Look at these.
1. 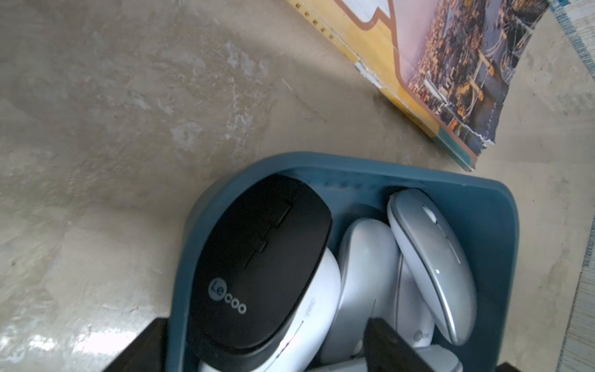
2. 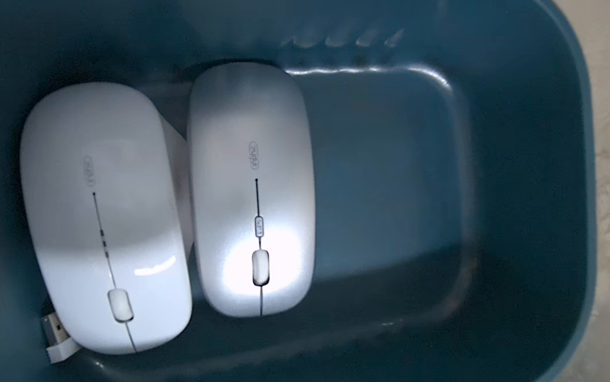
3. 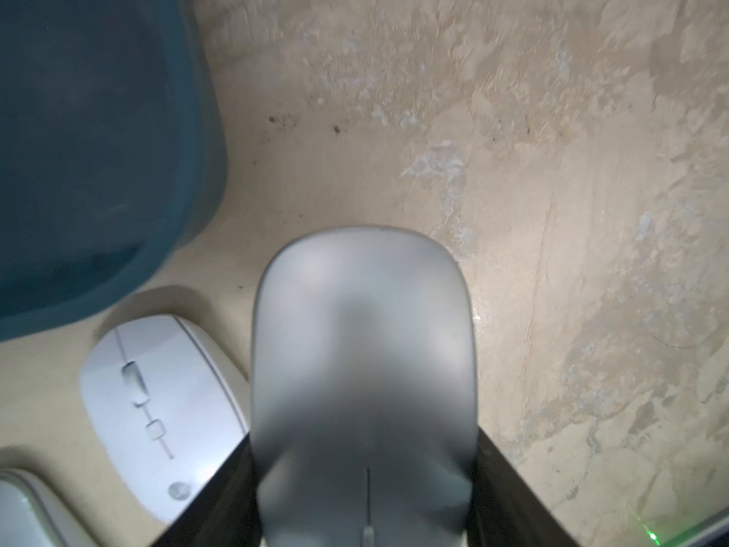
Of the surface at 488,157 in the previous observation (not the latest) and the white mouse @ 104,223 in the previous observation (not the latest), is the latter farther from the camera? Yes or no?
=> no
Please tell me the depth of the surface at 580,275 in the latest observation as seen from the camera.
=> 169 millimeters
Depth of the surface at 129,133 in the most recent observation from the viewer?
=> 123 millimeters
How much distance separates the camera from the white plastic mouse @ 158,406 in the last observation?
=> 129 millimeters
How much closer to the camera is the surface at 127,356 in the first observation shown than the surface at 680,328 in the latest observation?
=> 118 millimeters
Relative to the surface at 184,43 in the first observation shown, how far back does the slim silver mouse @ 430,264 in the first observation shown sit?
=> 42 millimeters
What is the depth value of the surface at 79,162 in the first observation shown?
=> 107 millimeters
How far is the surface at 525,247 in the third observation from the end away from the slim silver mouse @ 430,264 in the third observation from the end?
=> 335 millimeters
